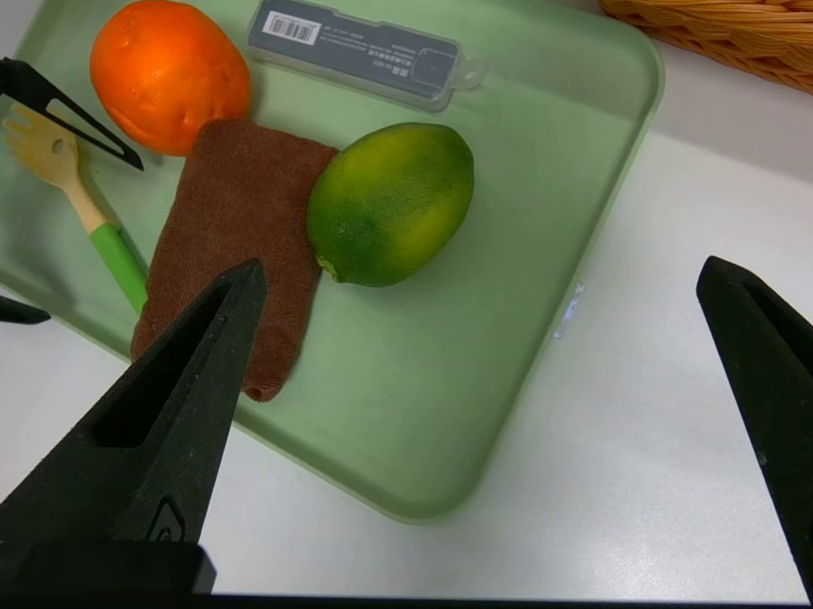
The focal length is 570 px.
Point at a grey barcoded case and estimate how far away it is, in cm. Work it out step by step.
Position in the image: (358, 51)
Opposite edges: (250, 24), (476, 85)
Size in pixels = √((476 − 250)² + (85 − 24)²) = 234 px
True size ≈ 13.6 cm
Depth = focal length × true size ÷ size in pixels = 570 × 13.6 ÷ 234 = 33.1 cm
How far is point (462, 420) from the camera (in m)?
0.278
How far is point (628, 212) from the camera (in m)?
0.281
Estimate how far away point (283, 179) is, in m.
0.265
